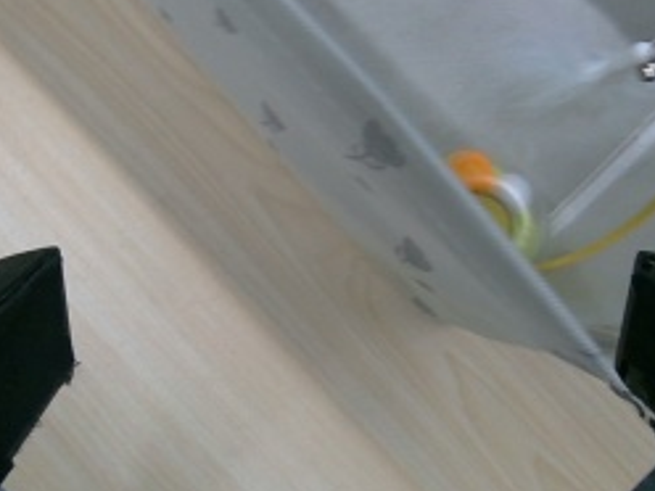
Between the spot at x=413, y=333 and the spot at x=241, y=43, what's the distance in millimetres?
About 220 mm, straight-line.
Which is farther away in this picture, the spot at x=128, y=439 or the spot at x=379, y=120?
Probably the spot at x=128, y=439.
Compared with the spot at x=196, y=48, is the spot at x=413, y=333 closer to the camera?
no
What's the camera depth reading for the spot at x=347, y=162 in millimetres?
About 226 mm.
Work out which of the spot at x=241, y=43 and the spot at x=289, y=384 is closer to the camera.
the spot at x=241, y=43
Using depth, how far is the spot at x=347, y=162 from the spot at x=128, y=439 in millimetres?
My estimate is 237 mm.
